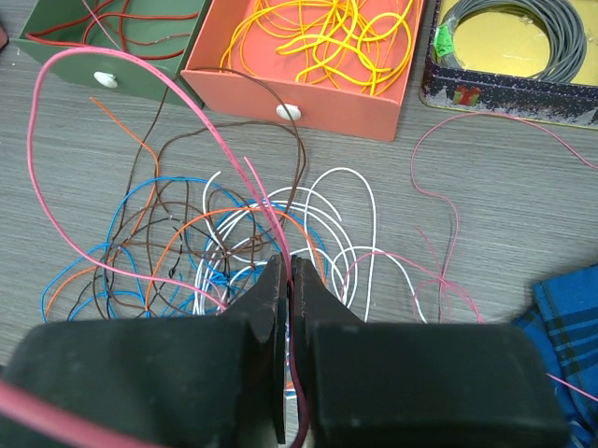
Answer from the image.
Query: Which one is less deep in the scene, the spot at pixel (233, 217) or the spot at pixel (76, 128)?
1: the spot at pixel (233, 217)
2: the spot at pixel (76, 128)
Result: 1
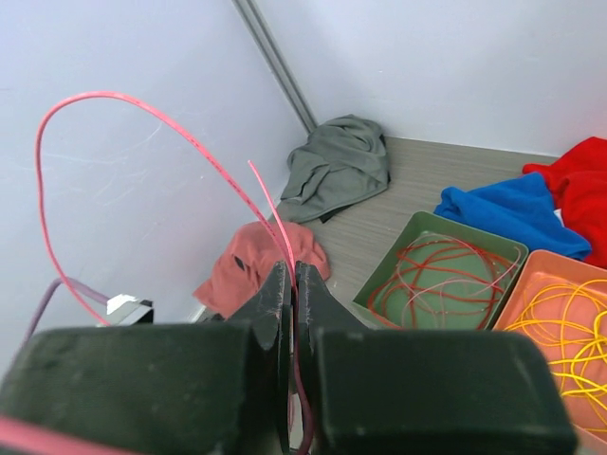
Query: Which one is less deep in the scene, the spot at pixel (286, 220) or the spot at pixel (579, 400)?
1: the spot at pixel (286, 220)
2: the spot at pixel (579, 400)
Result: 2
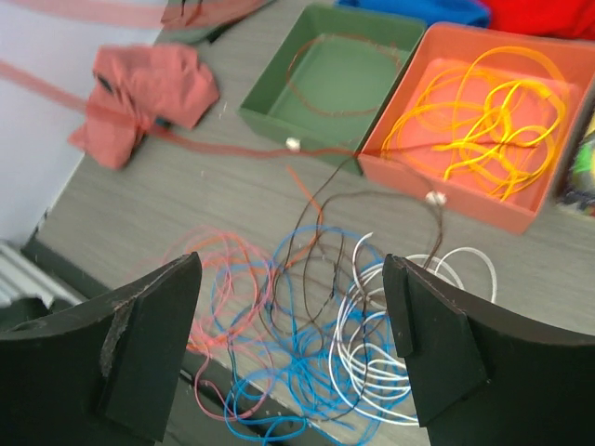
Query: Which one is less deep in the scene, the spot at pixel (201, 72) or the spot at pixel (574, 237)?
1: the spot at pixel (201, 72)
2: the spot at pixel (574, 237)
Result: 2
